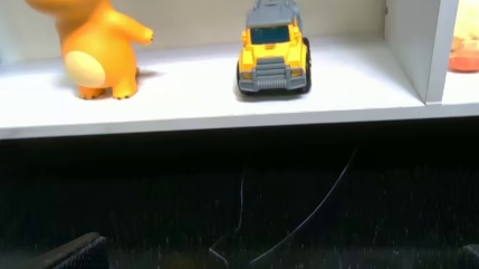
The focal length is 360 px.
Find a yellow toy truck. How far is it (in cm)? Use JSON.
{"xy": [274, 63], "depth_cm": 29.5}
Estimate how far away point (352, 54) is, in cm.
39.4
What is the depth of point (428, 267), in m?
0.27
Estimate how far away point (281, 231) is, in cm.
31.3
